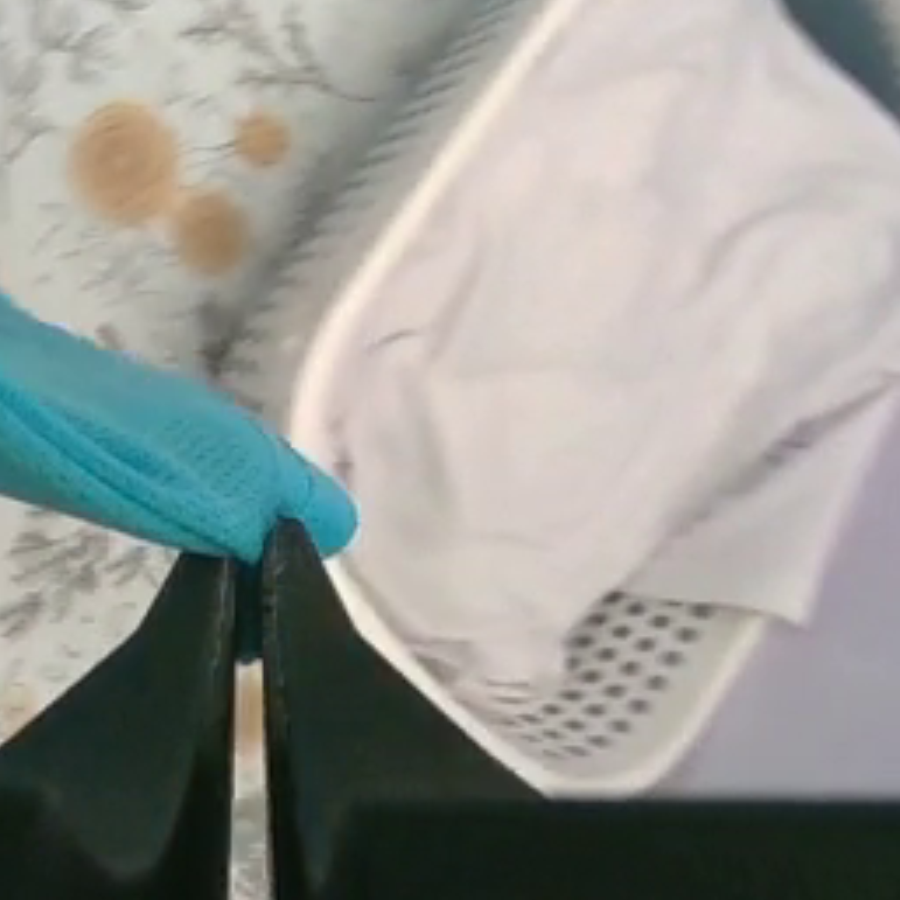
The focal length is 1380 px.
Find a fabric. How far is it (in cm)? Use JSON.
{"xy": [632, 365], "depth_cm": 52.4}
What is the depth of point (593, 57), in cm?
48.8
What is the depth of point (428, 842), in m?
0.033
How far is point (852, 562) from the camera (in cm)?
52.8
